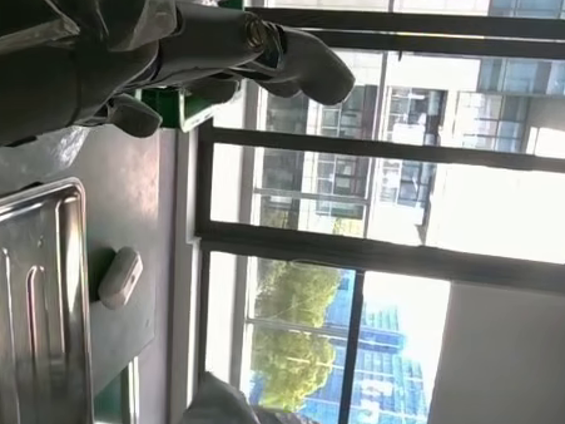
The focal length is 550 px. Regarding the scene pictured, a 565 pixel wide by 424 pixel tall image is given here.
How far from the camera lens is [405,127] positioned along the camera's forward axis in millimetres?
2224

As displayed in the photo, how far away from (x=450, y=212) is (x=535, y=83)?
0.578 metres

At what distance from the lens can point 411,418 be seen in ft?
8.175

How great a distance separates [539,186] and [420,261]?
0.538m

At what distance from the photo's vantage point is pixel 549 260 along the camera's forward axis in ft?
7.248

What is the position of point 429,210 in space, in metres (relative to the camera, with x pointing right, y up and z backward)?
(0.596, 0.007, -2.262)

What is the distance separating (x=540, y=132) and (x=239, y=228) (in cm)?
126.8

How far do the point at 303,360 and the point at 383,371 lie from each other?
1.201 feet

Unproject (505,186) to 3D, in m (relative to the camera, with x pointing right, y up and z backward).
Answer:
(0.875, 0.101, -2.187)

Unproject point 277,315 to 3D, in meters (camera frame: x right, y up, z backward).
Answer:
(-0.027, -0.481, -2.527)

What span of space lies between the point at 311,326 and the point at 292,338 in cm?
10.8

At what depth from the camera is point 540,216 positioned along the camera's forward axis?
7.165 ft

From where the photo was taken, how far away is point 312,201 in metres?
2.351

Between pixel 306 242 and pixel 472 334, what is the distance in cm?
77.2

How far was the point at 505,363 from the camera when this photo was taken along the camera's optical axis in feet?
7.345

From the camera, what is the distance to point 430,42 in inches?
83.45

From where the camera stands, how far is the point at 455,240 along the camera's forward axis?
226.6cm

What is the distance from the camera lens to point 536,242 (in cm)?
220.6
